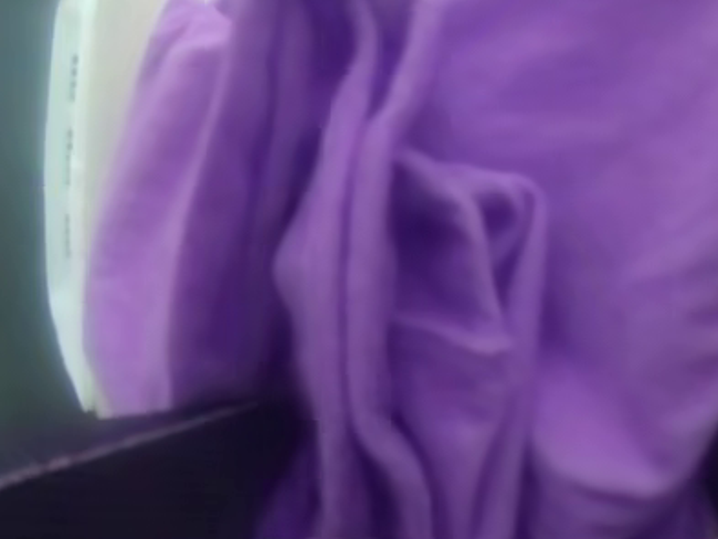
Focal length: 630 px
Pixel <609, 353> lies at roughly 0.083 m from the camera.
Relative to the camera, pixel <238, 355> sits at a depth of 0.100 m.
The camera is separated from pixel <61, 251> by 0.987 m.
